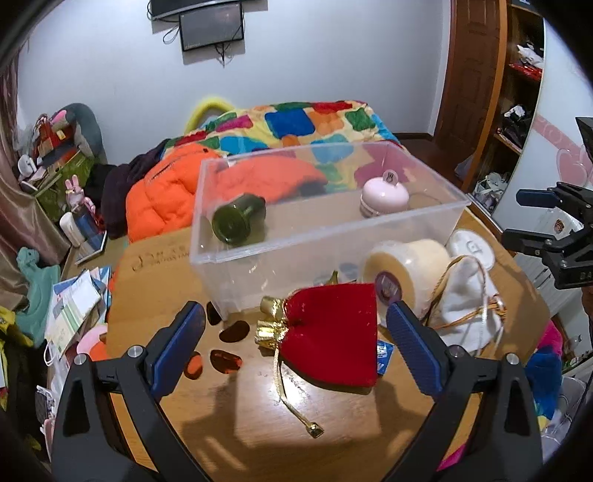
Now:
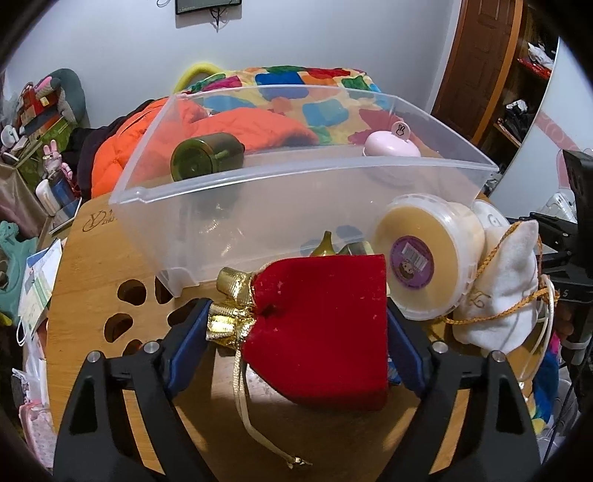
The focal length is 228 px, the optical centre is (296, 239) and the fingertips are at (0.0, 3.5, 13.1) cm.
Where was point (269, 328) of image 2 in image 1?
[297, 334]
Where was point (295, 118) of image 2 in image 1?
[305, 158]
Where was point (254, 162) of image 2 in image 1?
[275, 219]
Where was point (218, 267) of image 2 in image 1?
[257, 297]
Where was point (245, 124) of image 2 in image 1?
[263, 180]
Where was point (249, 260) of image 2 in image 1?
[277, 290]
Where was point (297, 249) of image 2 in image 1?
[312, 281]
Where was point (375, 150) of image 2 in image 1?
[370, 197]
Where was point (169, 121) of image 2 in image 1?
[207, 189]
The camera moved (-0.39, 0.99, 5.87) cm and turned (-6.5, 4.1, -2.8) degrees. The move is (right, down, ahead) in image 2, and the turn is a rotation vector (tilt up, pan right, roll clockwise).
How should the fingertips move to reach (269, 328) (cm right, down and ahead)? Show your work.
Match in image 1: (297, 334)
Lens distortion: too large to triangulate
Depth ≈ 9.3 cm
Right of the camera ≈ -1.2 cm
Down from the camera ≈ 3.9 cm
From the fingertips = (right, down, depth) − fingertips = (-1.2, 3.9, 9.3) − (0.0, 3.5, 13.1) = (-1.2, 0.4, -3.8) cm
Between the fingers? maybe
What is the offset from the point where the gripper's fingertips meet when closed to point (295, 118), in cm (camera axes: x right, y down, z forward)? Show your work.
Match in image 1: (305, 158)
Lens distortion: too large to triangulate
Depth ≈ 21.7 cm
Right of the camera ≈ -0.1 cm
Down from the camera ≈ -12.8 cm
From the fingertips = (right, down, depth) − fingertips = (-0.1, -12.8, 21.7) − (0.0, 3.5, 13.1) = (-0.1, -16.3, 8.6) cm
Between the fingers? no
